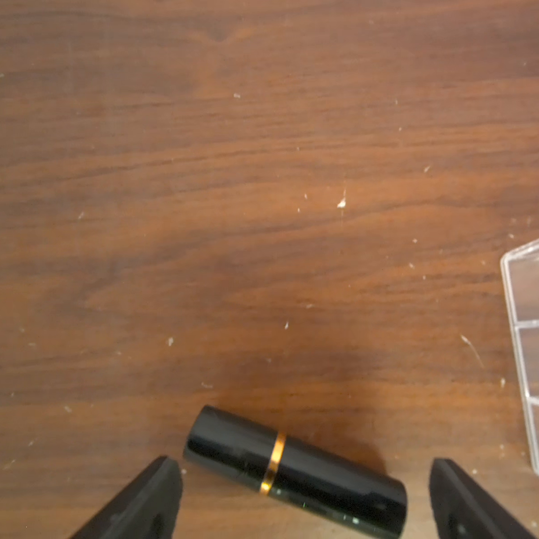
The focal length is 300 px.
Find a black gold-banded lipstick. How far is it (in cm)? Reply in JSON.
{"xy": [298, 474], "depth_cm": 10.7}
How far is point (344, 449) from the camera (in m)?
0.123
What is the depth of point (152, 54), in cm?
14.6
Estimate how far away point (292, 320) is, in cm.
13.0
